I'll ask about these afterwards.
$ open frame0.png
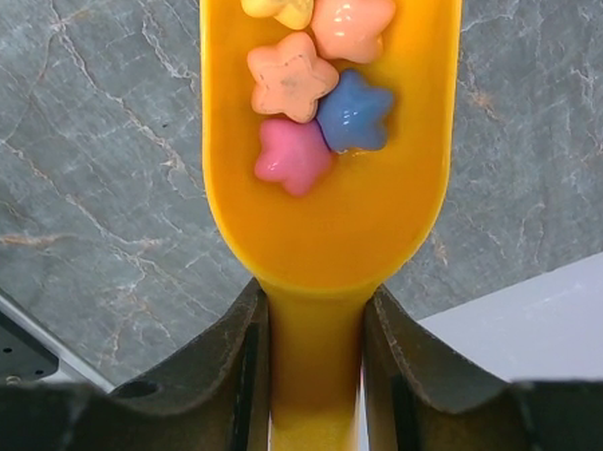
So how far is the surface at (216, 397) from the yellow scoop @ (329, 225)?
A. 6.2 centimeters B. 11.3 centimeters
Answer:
A
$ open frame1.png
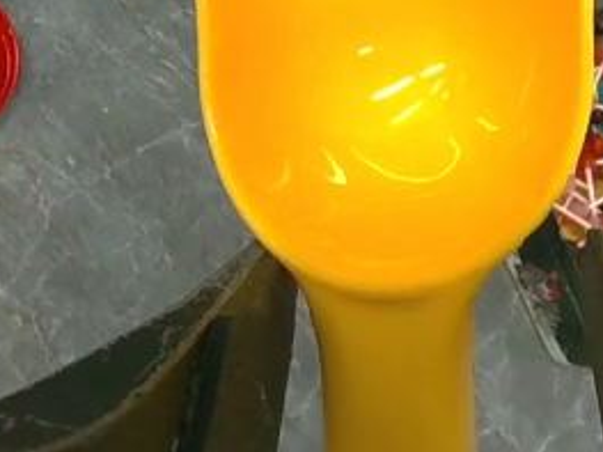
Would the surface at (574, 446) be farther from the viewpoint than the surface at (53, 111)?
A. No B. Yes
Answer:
B
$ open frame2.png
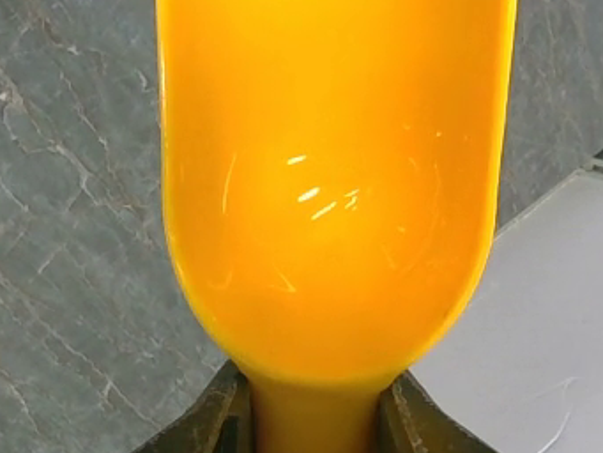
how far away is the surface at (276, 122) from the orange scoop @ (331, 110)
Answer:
0.9 centimeters
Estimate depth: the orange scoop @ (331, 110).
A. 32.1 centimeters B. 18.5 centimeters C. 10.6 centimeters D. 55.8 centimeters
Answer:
C
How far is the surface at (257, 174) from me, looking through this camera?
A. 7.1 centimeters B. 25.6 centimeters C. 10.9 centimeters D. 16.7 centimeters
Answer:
C
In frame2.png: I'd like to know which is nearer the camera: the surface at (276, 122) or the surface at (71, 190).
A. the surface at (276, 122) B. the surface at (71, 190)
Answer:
A
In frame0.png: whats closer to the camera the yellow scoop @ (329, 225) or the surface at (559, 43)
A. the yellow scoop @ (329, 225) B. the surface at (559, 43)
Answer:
A
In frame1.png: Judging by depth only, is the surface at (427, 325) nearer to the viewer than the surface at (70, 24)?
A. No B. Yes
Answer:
B
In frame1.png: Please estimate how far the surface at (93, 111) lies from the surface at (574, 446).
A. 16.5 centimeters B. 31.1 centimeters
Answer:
B
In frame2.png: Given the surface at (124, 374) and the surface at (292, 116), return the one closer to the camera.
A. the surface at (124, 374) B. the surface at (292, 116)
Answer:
B
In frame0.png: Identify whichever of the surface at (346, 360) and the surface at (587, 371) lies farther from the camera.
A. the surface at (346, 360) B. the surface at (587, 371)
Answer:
B
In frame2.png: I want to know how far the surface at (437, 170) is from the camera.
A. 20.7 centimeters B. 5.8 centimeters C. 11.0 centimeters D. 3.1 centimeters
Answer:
C
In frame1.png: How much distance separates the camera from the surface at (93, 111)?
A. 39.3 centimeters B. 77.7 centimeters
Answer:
A
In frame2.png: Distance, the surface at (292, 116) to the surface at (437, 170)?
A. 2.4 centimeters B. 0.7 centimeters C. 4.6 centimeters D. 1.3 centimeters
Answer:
A
